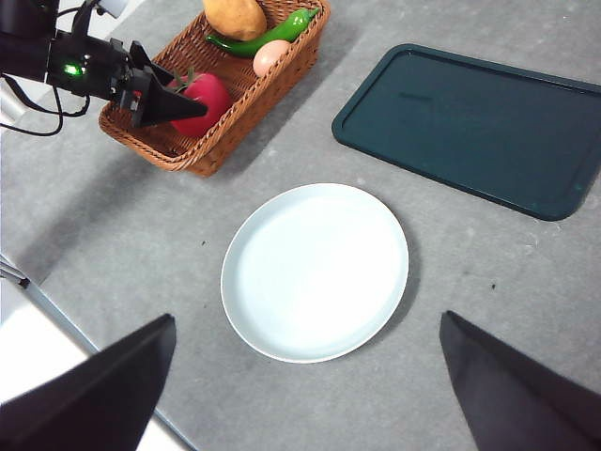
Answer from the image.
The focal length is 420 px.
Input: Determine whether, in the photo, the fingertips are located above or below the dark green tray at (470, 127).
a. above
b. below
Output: b
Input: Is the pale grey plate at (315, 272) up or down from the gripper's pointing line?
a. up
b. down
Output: b
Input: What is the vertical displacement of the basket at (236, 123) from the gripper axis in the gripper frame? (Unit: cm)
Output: up 0.2 centimeters
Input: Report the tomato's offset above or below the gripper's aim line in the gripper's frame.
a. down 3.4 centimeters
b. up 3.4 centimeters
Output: b
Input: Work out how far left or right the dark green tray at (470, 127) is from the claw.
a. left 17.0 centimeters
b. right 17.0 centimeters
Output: b
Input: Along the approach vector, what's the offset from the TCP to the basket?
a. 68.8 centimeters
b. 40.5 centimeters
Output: b
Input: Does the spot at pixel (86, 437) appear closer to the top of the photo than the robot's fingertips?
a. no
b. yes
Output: a
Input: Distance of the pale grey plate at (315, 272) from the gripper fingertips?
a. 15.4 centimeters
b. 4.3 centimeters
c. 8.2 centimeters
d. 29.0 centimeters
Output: d
